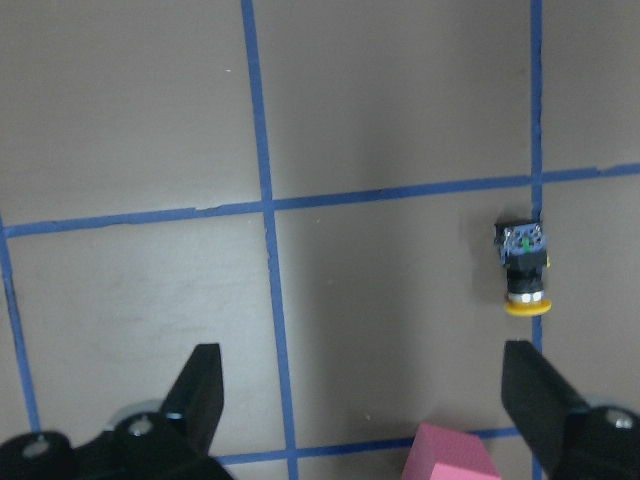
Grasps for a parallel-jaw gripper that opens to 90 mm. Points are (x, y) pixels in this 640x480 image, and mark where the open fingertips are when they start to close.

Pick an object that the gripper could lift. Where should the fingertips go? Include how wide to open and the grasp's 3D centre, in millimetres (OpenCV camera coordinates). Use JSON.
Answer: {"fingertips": [[486, 269], [552, 259]], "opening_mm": 60, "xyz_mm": [172, 23, 419]}

